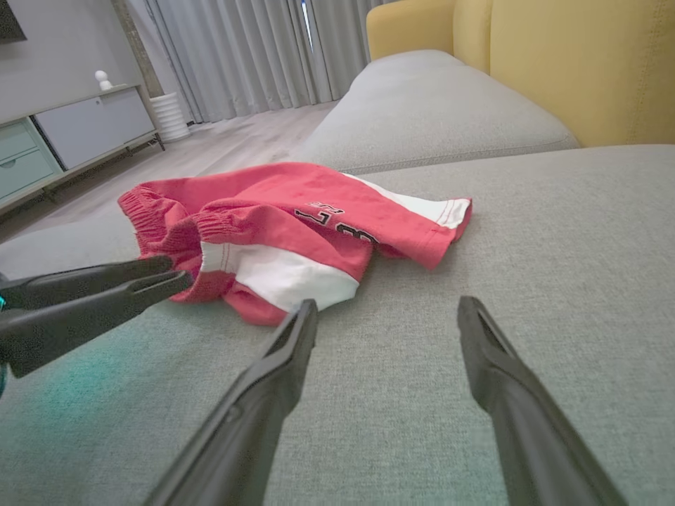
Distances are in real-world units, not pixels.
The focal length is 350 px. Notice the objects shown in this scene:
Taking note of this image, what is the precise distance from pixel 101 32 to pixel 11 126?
4.970 ft

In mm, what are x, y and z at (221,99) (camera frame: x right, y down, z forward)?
(-1162, -1548, 3793)

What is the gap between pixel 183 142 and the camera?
3.16 metres

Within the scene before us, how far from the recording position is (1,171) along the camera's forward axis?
1.88 meters

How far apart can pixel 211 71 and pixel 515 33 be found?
11.065 feet

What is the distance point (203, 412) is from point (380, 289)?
0.12 meters

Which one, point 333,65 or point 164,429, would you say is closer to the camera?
point 164,429

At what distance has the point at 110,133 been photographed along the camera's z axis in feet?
8.29

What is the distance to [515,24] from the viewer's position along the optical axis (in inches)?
39.05

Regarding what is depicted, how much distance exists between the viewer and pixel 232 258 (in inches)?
9.26

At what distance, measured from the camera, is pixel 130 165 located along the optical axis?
2785 mm

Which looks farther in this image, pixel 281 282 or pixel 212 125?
pixel 212 125

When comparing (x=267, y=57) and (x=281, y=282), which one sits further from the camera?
(x=267, y=57)

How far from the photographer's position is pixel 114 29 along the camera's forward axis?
310.1 centimetres

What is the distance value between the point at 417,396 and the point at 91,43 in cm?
370.2

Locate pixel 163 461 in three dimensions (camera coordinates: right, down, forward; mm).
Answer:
(-86, 103, 172)

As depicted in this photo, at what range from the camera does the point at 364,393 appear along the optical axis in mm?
172

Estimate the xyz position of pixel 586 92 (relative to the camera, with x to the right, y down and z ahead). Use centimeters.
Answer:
(43.3, -28.3, 56.8)

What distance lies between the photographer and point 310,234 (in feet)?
0.73

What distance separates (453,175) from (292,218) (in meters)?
0.23

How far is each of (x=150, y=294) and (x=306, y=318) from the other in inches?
4.94

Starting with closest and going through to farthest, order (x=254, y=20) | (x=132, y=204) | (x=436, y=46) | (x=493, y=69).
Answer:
(x=132, y=204) < (x=493, y=69) < (x=436, y=46) < (x=254, y=20)

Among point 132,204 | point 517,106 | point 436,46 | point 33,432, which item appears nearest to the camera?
point 33,432
